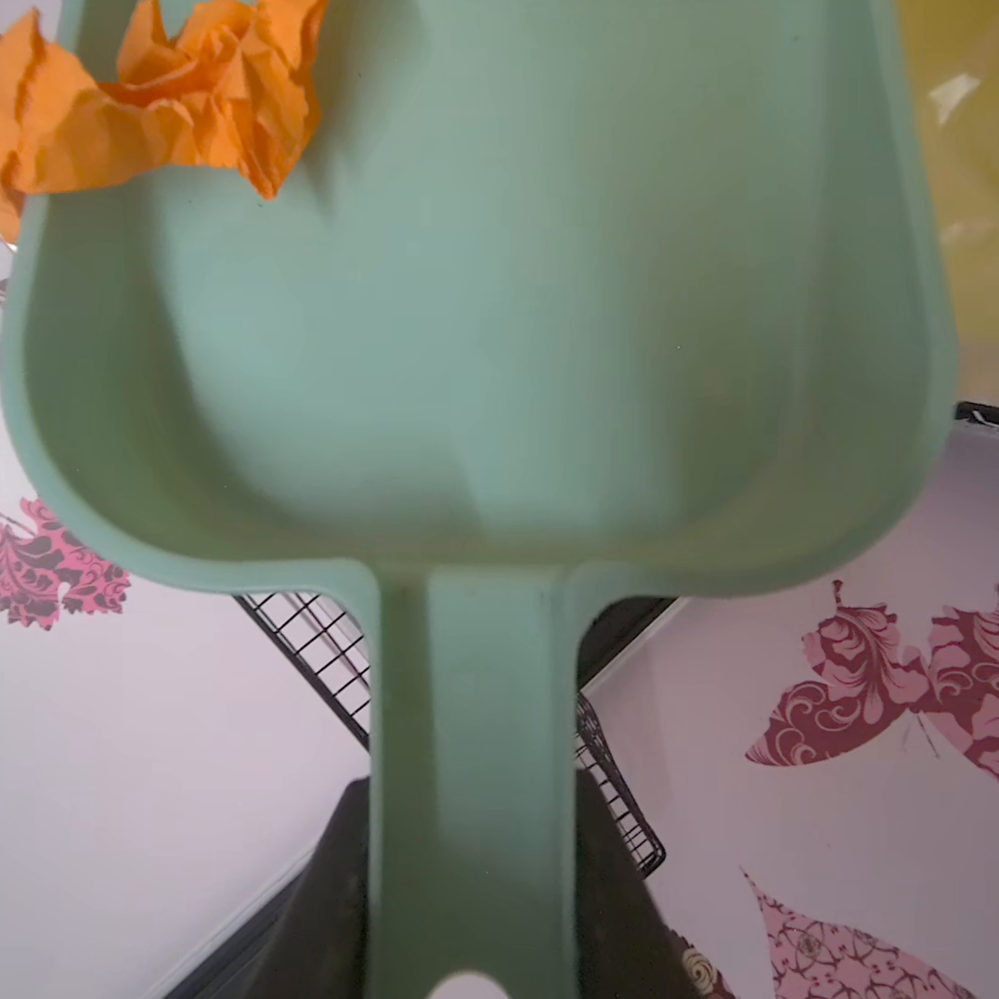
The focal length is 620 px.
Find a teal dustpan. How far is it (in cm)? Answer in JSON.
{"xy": [552, 368], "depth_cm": 12.1}
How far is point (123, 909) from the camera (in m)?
0.429
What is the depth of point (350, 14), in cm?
13.1
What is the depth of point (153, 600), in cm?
39.2
